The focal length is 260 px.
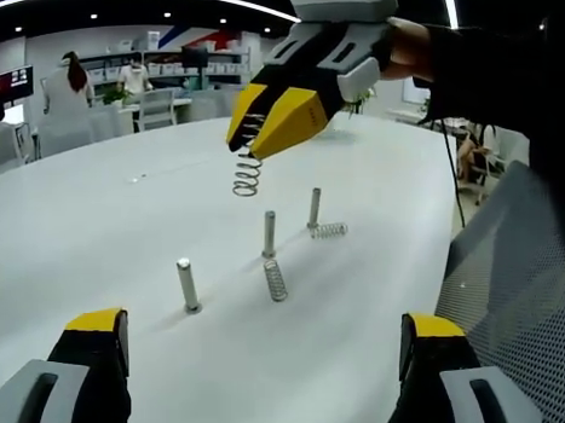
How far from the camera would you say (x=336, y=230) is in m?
0.363

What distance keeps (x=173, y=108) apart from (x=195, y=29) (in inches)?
146.55

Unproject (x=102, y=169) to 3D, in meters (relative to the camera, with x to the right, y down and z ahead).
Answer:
(-0.485, -0.107, 0.559)

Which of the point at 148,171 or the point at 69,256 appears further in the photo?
the point at 148,171

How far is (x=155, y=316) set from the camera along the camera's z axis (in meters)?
0.208

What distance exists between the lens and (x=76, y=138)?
2.892 ft

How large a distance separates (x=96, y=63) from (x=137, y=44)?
3.465ft

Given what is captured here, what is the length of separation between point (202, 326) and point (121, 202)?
1.052ft

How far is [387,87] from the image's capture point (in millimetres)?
4606

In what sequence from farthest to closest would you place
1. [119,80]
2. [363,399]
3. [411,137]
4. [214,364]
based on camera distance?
[119,80]
[411,137]
[214,364]
[363,399]

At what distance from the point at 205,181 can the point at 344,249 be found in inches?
12.58

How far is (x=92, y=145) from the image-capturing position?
0.815 meters

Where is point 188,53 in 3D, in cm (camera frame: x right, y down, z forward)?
(-149.7, -252.0, 332.4)

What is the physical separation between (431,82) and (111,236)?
45.7cm

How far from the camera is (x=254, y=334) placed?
0.674 ft

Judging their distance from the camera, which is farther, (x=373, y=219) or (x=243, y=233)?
(x=373, y=219)

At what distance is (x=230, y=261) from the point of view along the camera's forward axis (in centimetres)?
29.3

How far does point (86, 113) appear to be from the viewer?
0.900 meters

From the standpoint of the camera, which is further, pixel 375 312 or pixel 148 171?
pixel 148 171

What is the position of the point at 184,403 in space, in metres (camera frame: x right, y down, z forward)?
(-0.069, 0.142, 0.138)

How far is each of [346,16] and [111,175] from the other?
59.8 centimetres

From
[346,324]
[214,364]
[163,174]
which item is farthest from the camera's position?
[163,174]

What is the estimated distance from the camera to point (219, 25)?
5.089m
